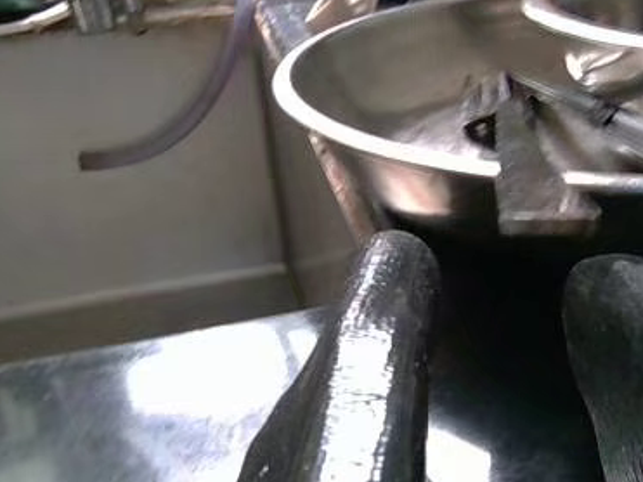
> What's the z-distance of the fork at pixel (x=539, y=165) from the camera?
129 millimetres
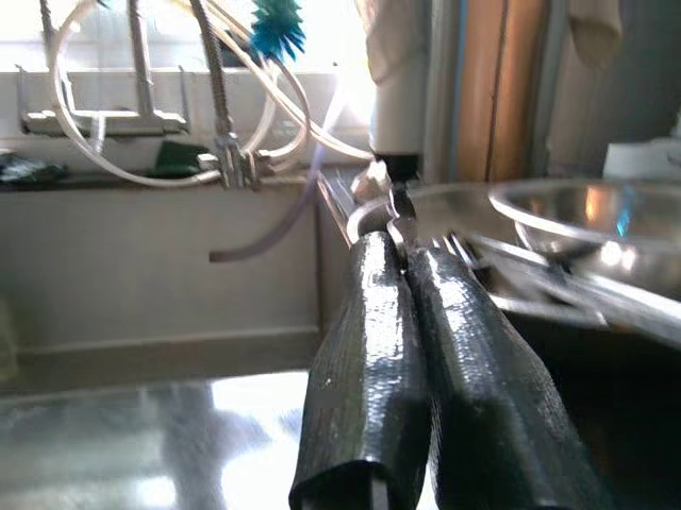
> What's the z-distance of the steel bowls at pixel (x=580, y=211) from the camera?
237 millimetres
